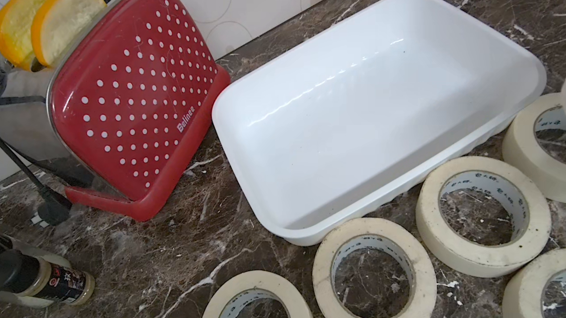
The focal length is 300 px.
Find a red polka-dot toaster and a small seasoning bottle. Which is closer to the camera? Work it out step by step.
Red polka-dot toaster: at (135, 86), depth ≈ 35.4 cm
Small seasoning bottle: at (19, 274), depth ≈ 31.1 cm
Comparison: 31.1 < 35.4
Answer: small seasoning bottle
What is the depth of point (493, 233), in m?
0.32
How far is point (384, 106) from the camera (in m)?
0.43
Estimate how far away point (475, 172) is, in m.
0.32
